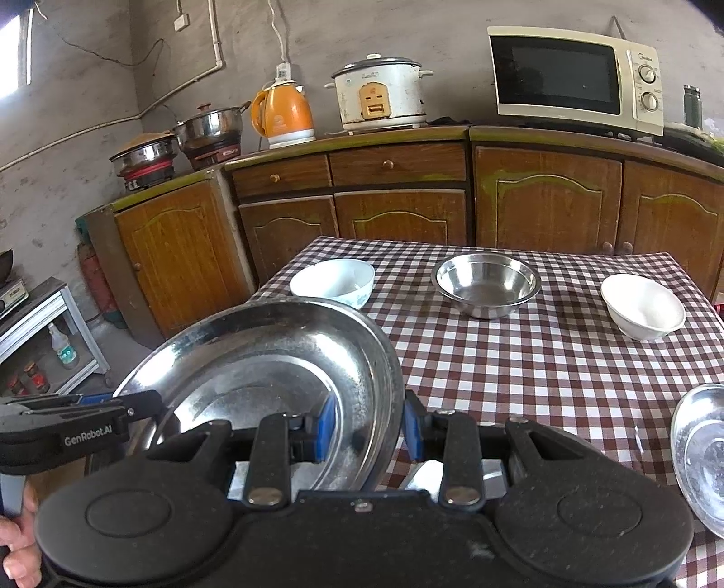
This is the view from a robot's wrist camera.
Depth reading at the steel bowl seen at (487, 283)?
(A) 52.0 cm
(B) 171.6 cm
(C) 28.7 cm
(D) 94.5 cm
Answer: A
So how much further back is the spot at pixel (224, 168) than the checked table seen at (521, 362), then?
(A) 36.3 cm
(B) 59.0 cm
(C) 22.4 cm
Answer: B
Quick sanity check: the spot at pixel (386, 385) more than 20 cm out from the camera?
(A) Yes
(B) No
Answer: B
Estimate how far from the lens the plain white bowl seen at (643, 305) is.
(A) 89.9 cm
(B) 59.9 cm
(C) 39.9 cm
Answer: C
What depth would a depth sensor at the camera report for the spot at pixel (345, 127)?
(A) 92.2 cm
(B) 161.5 cm
Answer: A
Can you tell how far the spot at pixel (330, 315) is from the camera?
(A) 31.5 cm
(B) 51.1 cm
(C) 12.0 cm
(D) 19.5 cm
Answer: D
the spot at pixel (317, 250) or the spot at pixel (153, 117) nearer to camera
(A) the spot at pixel (153, 117)
(B) the spot at pixel (317, 250)
Answer: B
